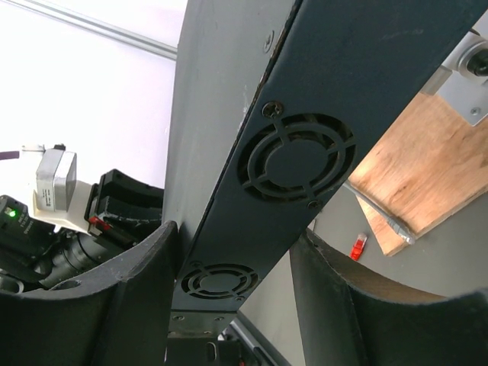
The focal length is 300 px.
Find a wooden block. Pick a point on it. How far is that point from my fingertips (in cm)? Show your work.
Where the fingertips would meet: at (236, 226), depth ≈ 14.9 cm
Wooden block: at (424, 171), depth ≈ 35.9 cm
Forward = object depth − fingertip depth = 35.9 − 14.9 = 21.0 cm
Right of the fingertips ≈ 22.3 cm
Down from the fingertips ≈ -3.8 cm
Total distance = √(forward² + right² + down²) = √(21.0² + 22.3² + (-3.8)²) = 30.9 cm
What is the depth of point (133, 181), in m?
0.312
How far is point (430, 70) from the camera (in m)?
0.073
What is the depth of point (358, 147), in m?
0.089
